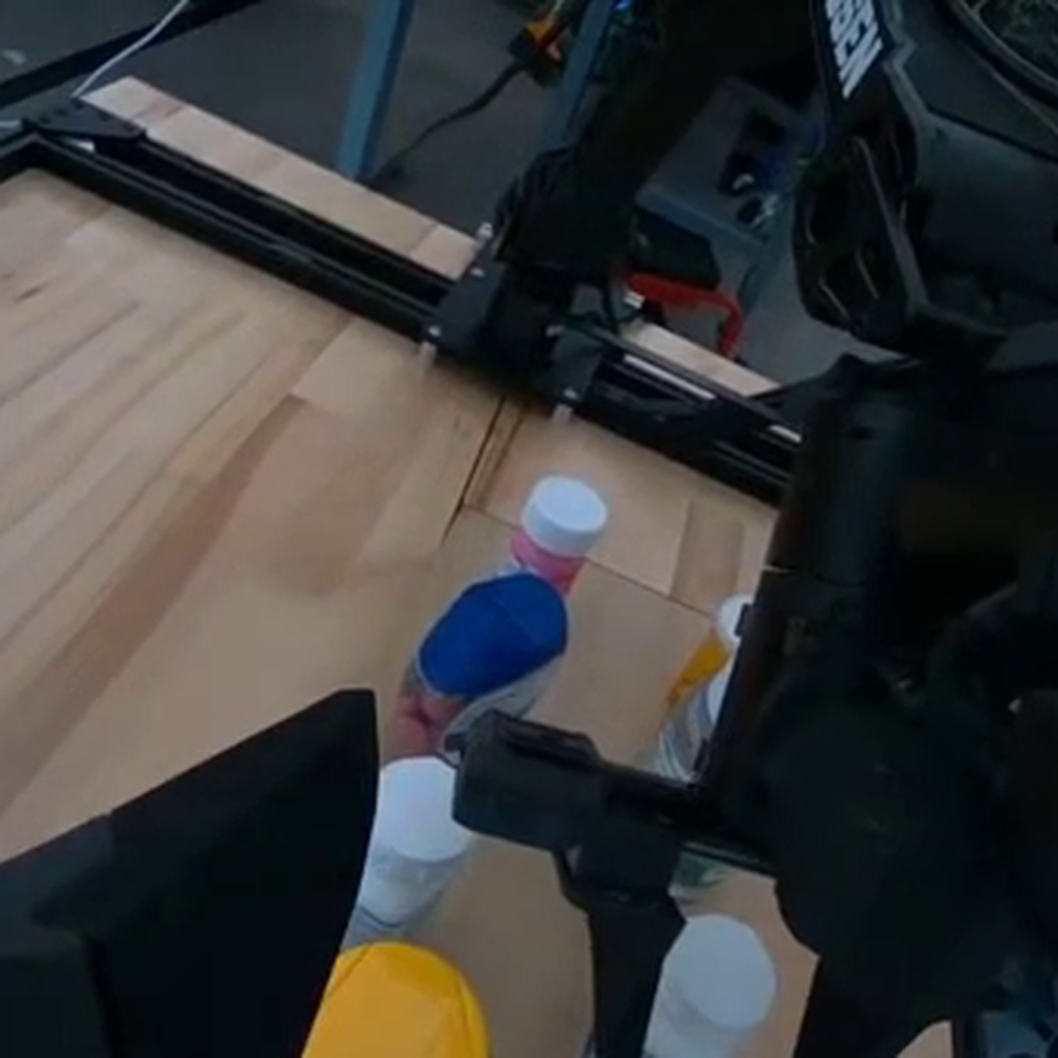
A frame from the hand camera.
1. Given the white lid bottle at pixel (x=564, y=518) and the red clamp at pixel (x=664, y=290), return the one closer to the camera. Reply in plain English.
Of the white lid bottle at pixel (x=564, y=518) and the red clamp at pixel (x=664, y=290), the shallower in depth is the white lid bottle.
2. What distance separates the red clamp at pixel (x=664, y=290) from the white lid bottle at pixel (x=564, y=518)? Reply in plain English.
The red clamp at pixel (x=664, y=290) and the white lid bottle at pixel (x=564, y=518) are 203.3 centimetres apart.
